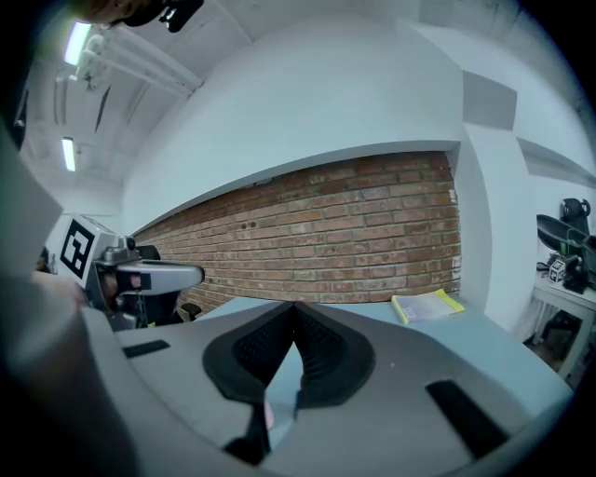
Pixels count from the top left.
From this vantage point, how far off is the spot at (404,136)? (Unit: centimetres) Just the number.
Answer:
39.4
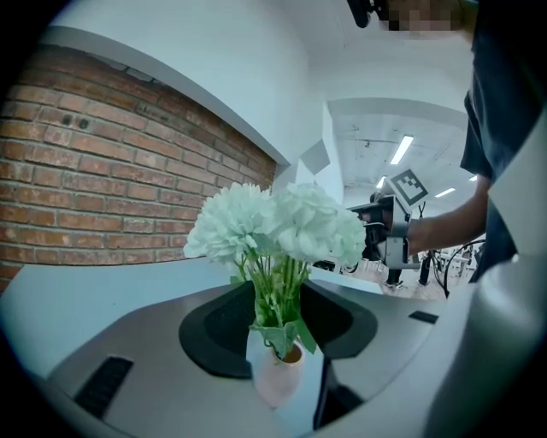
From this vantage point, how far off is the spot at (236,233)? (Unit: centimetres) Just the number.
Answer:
8.7
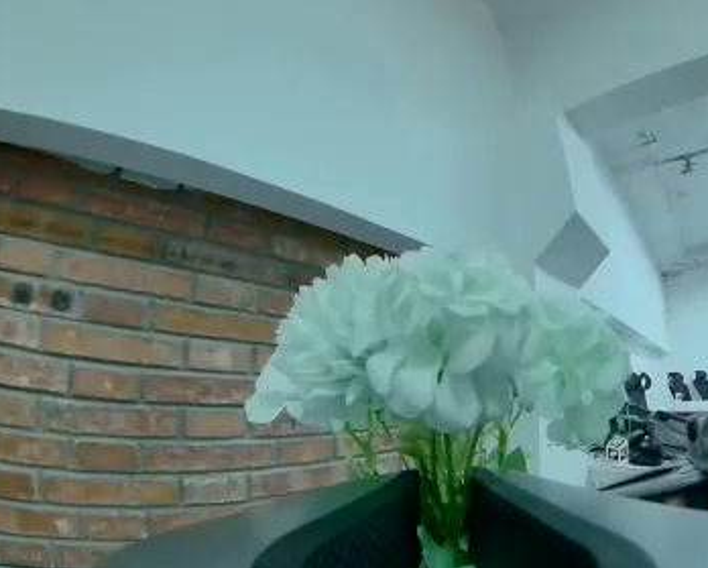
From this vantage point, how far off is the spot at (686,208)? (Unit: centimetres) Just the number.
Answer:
221.5
